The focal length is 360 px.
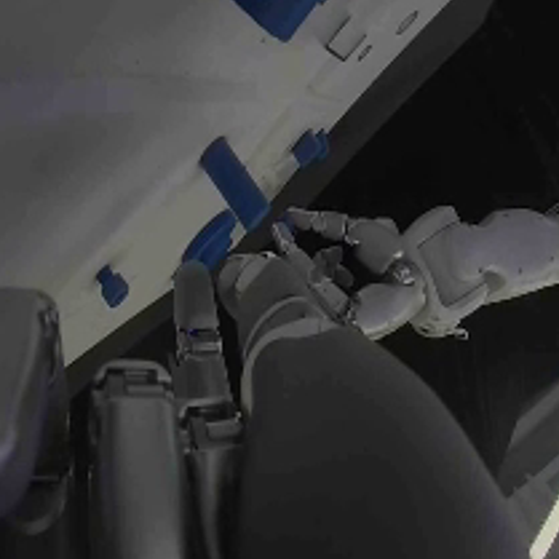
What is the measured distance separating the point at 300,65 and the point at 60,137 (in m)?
0.149

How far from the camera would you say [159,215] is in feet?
0.634

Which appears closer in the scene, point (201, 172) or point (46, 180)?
point (46, 180)

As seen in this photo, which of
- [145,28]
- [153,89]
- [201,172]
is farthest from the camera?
[201,172]

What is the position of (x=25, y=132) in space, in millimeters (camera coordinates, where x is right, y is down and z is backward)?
(-67, -35, -82)

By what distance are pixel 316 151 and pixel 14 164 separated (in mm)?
244

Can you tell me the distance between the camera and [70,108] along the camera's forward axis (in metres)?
0.090

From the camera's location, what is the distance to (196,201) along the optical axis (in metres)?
0.242

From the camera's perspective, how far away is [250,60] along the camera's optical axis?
15.4cm

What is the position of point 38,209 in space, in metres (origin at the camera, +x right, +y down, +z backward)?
(-0.079, -0.021, -0.104)

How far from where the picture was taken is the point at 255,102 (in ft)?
0.642

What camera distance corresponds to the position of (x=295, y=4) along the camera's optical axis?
0.283 ft

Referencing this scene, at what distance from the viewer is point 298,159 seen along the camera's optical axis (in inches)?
11.77

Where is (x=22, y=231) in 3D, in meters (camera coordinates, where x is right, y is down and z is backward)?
(-0.085, -0.016, -0.104)

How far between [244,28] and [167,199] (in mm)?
86

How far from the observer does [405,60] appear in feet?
1.347

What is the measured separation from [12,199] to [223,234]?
22.6 centimetres

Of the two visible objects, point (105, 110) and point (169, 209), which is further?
point (169, 209)

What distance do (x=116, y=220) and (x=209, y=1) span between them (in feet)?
0.292

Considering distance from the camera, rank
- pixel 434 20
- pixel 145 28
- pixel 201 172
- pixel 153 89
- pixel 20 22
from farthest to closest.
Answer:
pixel 434 20 > pixel 201 172 > pixel 153 89 > pixel 145 28 > pixel 20 22

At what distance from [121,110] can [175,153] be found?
53mm

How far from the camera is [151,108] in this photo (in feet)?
0.400

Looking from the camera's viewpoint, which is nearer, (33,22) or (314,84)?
(33,22)
